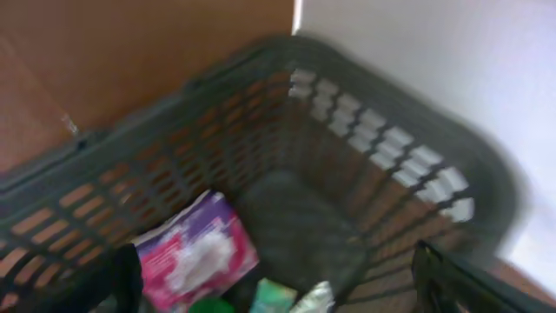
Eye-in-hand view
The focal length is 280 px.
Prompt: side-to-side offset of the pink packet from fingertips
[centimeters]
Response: Looks like 10.3 centimetres left.

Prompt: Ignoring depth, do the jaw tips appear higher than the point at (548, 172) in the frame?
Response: No.

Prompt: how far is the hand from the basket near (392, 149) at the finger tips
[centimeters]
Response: Around 27.4 centimetres, I'd say.

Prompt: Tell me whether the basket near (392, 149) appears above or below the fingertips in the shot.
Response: The basket near (392, 149) appears above the fingertips in the shot.

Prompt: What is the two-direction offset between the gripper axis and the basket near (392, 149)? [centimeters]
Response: Move 13.3 centimetres right and 6.5 centimetres down.

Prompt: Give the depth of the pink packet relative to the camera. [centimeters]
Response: About 34.9 centimetres from the camera.

